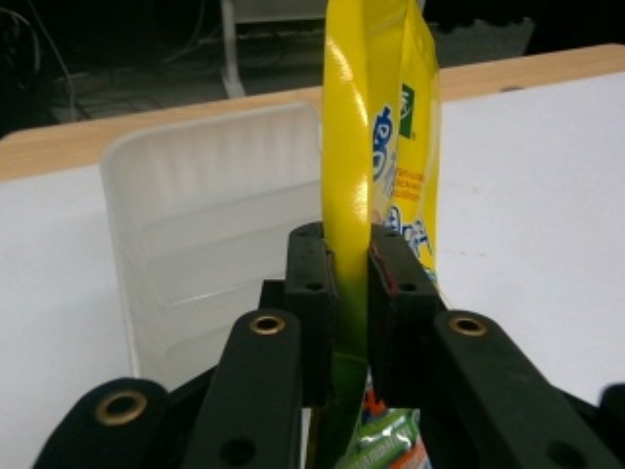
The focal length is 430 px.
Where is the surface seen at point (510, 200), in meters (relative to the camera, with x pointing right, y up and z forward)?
(0.157, 0.027, 0.340)

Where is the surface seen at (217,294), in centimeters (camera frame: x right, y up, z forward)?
(-4.6, -2.9, 20.4)

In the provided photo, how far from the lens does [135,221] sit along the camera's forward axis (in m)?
0.226

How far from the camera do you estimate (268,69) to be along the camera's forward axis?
1713 millimetres

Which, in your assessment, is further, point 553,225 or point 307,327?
point 553,225

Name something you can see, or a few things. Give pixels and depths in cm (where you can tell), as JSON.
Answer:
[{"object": "tray", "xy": [198, 225], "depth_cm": 22.8}, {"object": "pouch", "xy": [379, 147]}]

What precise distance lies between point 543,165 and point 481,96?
11.3 centimetres

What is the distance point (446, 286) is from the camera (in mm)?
279

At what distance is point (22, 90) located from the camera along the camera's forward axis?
126.3cm

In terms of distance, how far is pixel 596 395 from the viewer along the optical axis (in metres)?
0.237

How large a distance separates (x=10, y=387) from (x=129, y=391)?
21.8 cm

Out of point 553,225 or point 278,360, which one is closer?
point 278,360

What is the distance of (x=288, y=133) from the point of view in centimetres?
25.9

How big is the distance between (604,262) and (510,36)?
213.4 cm

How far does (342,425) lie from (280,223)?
0.498 feet

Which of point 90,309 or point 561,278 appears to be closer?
point 90,309

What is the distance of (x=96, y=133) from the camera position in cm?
39.9

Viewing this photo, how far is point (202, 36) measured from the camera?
1590mm
